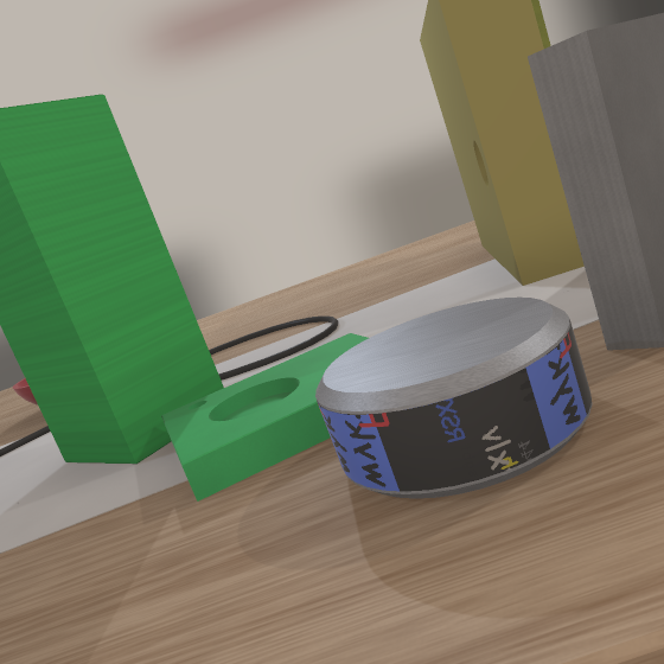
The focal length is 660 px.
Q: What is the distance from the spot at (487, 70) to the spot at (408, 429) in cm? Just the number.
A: 25.6
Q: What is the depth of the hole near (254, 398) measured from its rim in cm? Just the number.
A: 0.7
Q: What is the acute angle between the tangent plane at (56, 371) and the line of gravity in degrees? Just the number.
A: 0
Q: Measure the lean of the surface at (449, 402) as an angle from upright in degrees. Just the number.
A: 2
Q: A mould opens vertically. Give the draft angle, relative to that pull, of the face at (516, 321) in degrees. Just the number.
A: 90
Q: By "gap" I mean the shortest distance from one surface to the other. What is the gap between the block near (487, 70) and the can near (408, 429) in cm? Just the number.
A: 14.7
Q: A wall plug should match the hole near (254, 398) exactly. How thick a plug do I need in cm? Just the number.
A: 4.3
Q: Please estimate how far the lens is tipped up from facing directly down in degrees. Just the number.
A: 78
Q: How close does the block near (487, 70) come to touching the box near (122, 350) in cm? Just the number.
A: 18.3
